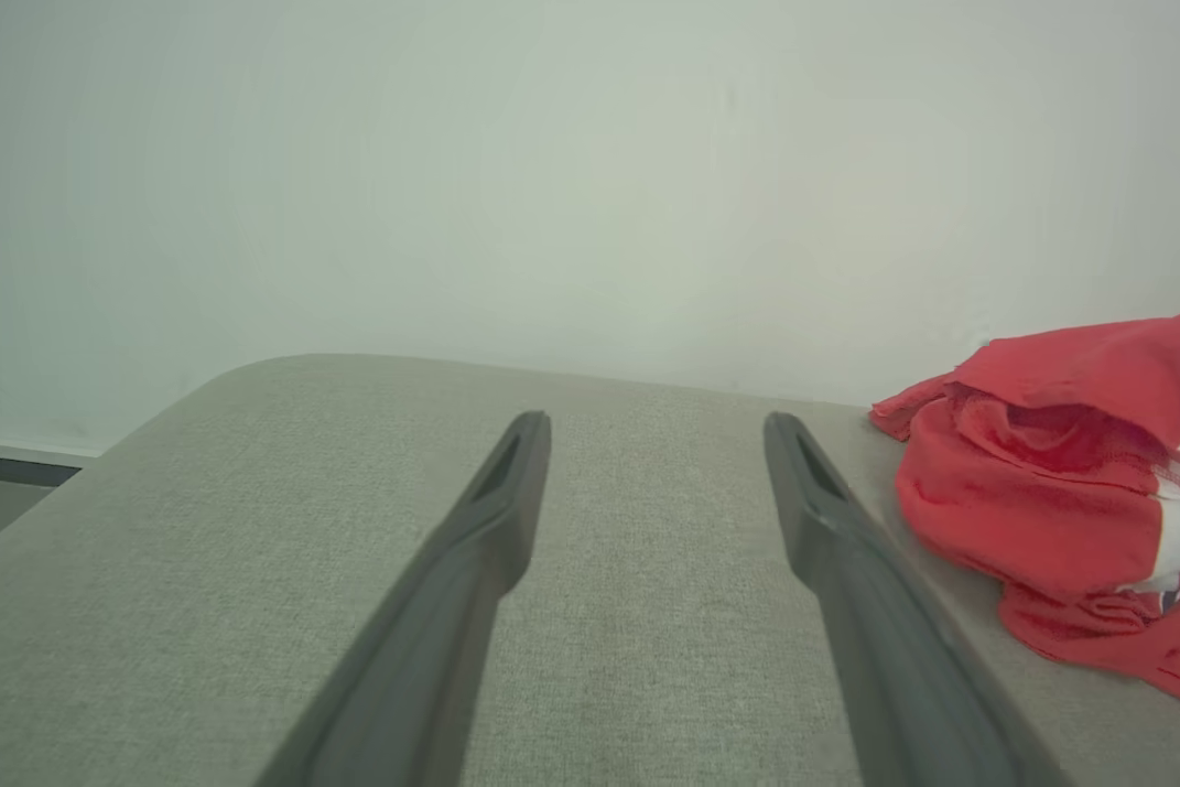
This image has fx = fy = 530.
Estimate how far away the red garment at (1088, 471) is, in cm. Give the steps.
Physical size: about 17.4 cm
Endpoints: (1066, 330), (1119, 670)
Size in the image = sqrt((1119 - 1066)^2 + (670 - 330)^2) = 344 px
Depth = focal length * physical size / size in the image = 530 * 17.4 / 344 = 26.8 cm
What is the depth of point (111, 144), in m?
0.51
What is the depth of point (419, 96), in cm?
50.8
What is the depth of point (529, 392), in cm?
42.2
